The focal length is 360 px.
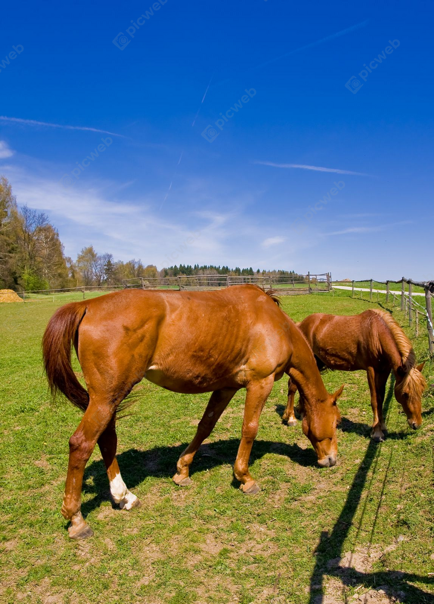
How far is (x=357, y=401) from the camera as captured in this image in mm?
6762

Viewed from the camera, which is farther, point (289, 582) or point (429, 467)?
point (429, 467)

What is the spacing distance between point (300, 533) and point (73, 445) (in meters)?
2.17

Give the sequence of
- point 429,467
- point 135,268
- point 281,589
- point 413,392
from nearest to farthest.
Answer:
point 281,589, point 429,467, point 413,392, point 135,268

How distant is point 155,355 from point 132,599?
184 centimetres

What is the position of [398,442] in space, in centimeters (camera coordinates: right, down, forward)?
(240, 187, 478)

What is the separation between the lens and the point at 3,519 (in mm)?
3529

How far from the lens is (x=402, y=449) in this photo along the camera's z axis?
179 inches

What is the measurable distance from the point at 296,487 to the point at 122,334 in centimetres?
257

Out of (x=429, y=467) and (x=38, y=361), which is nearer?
(x=429, y=467)

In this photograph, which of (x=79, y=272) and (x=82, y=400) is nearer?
(x=82, y=400)

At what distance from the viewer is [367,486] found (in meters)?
3.80

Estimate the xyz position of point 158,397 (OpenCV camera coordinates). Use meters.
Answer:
(-1.23, 2.00, 7.55)

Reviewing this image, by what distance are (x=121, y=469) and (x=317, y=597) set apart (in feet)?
8.98

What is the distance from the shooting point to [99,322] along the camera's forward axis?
129 inches

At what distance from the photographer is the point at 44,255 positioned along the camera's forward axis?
49.7 metres

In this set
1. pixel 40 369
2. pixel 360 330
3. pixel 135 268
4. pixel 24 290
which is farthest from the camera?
pixel 135 268

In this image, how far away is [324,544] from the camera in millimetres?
3016

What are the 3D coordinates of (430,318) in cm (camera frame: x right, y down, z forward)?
(429, 33, 724)

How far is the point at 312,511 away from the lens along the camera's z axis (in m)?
3.52

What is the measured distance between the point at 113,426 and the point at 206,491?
1.28m

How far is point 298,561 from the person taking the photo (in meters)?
2.86

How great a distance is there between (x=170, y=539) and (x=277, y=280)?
38539 millimetres
